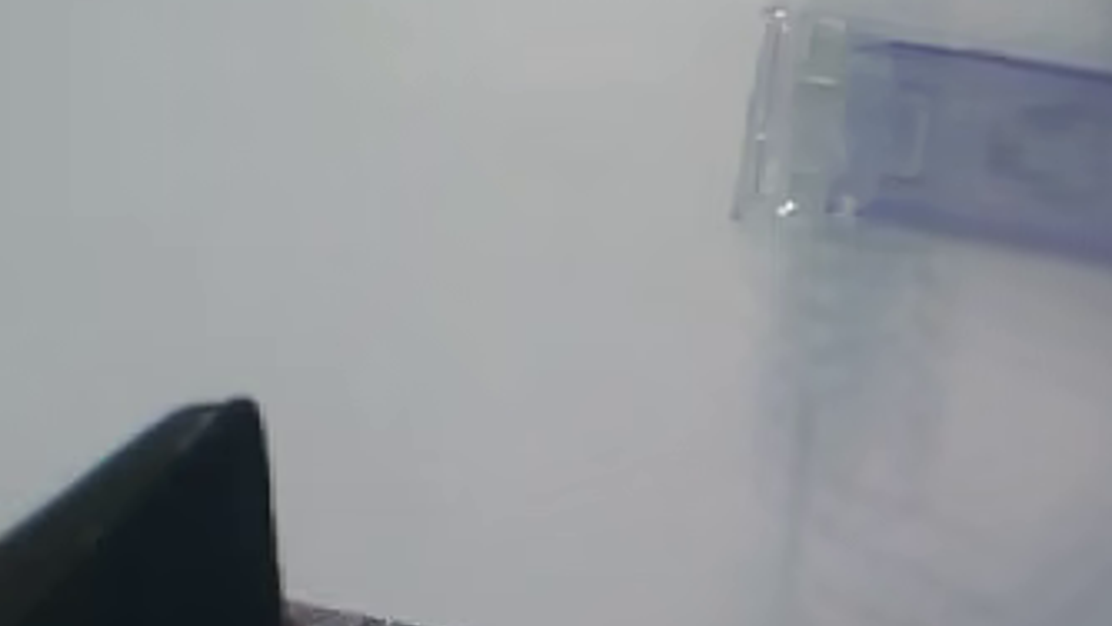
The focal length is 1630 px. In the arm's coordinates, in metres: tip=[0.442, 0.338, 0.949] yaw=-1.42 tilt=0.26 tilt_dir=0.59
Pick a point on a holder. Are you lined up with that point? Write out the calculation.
Holder: pixel (1110, 164)
Where the gripper would land: (847, 115)
Offset right in the picture ≈ 0.045 m
Offset up in the picture ≈ -0.009 m
Picture right, in the arm's axes = (cos(yaw), sin(yaw)) = (cos(-1.42), sin(-1.42)) = (0.150, -0.989)
Picture up, in the arm's axes = (-sin(yaw), cos(yaw)) = (0.989, 0.150)
Move = offset right * picture right + offset up * picture up = 0.045 * (0.150, -0.989) + (-0.009) * (0.989, 0.150) = (-0.002, -0.046) m
Target = tip + move = (0.442, 0.338) + (-0.002, -0.046) = (0.440, 0.292) m
Length of the move = sqrt((-0.002)^2 + (-0.046)^2) = 0.046 m
Lined up (within 0.02 m)? 0.046 >= 0.02, so no
